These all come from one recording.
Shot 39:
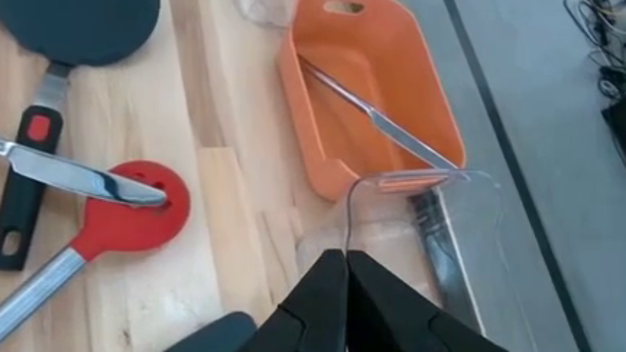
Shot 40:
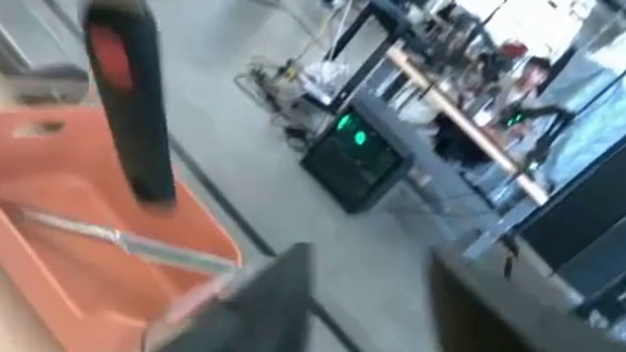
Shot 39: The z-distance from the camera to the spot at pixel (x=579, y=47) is 2.72m.
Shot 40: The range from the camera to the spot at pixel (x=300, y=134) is 3.25m.
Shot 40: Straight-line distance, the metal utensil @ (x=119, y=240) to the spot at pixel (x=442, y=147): 3.22m.
